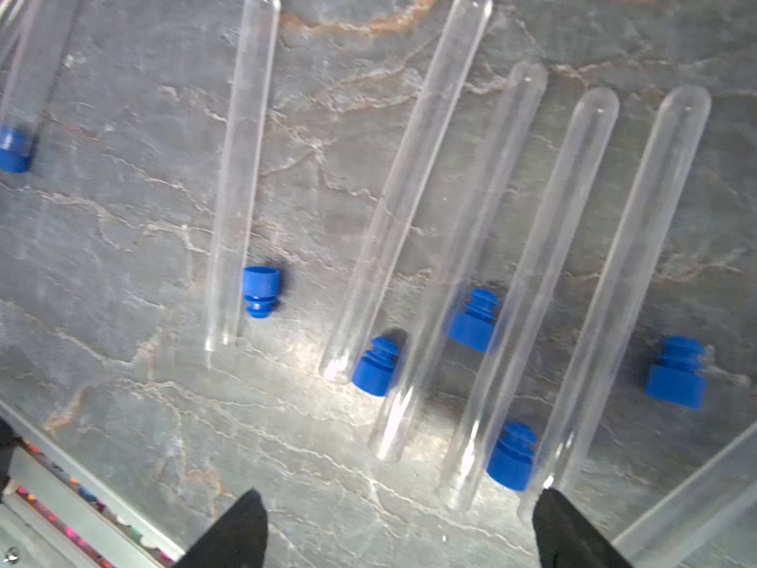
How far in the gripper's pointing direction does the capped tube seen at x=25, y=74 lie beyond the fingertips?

roughly 0.171 m

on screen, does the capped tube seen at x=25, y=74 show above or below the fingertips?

above

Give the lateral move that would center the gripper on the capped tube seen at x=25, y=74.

left by 0.212 m

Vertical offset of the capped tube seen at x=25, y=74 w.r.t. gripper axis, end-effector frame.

up by 0.108 m

